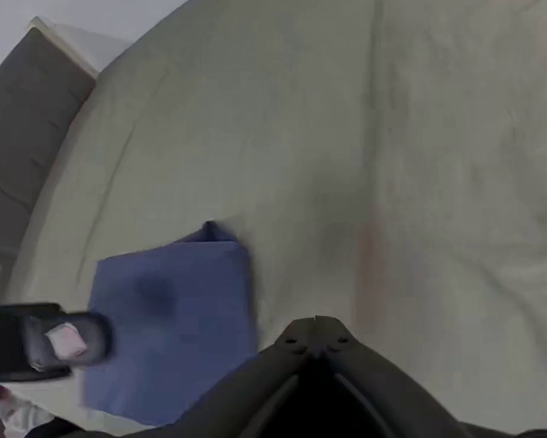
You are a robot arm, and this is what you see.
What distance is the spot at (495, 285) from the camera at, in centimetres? 18.3 cm
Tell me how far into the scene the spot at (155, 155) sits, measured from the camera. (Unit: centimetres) 50.5 cm
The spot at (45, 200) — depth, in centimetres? 81.5 cm
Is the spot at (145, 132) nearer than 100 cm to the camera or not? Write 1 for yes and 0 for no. 1
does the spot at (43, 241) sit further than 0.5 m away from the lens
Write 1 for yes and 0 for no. 1
